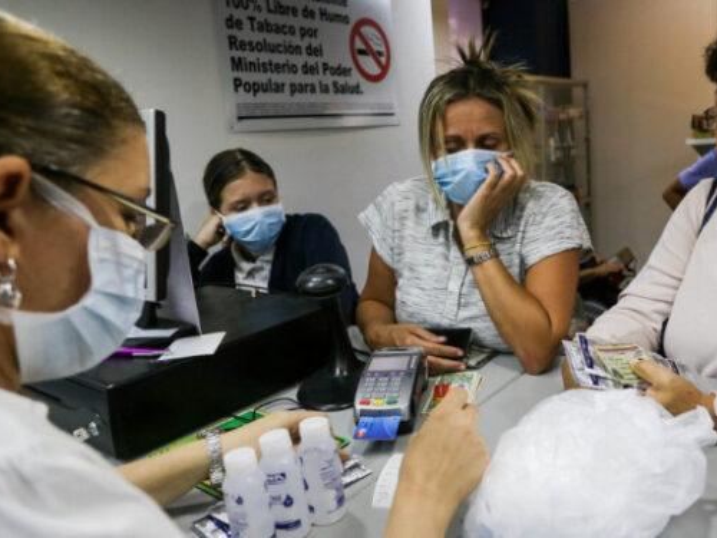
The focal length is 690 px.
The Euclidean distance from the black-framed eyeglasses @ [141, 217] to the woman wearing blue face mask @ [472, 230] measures 0.8 meters.
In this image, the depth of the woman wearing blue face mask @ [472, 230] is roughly 1.3 meters.
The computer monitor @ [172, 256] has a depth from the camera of 1.1 meters.
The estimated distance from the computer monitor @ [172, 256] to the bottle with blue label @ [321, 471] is 0.5 meters.
